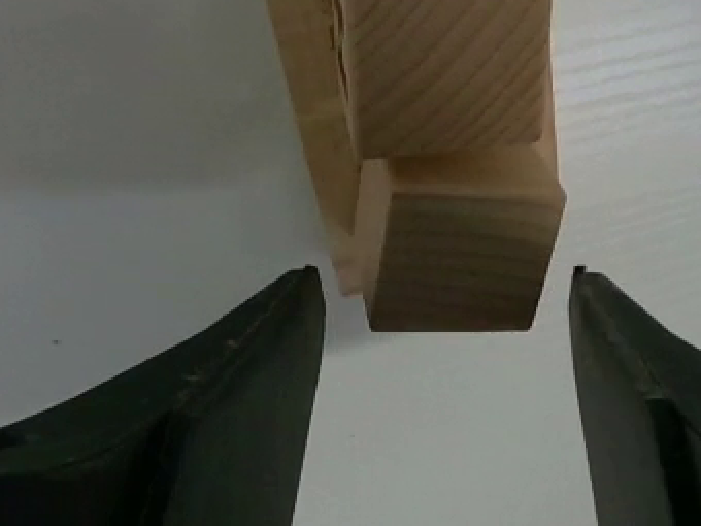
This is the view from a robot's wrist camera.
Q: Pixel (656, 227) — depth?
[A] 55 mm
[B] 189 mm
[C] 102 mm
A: B
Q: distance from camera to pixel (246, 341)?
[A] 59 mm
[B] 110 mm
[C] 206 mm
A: B
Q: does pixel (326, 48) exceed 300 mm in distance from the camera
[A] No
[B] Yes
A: A
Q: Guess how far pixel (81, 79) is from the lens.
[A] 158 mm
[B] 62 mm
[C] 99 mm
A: A
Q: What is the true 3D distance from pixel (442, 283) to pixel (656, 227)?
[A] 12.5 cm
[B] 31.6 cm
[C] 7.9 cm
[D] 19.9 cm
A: C
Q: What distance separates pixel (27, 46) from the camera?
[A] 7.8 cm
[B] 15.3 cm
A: B
